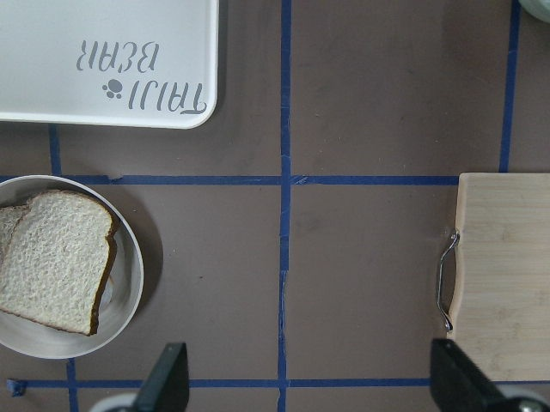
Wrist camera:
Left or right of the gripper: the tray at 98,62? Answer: Left, no doubt.
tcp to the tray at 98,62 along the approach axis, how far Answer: 10.5 in ahead.
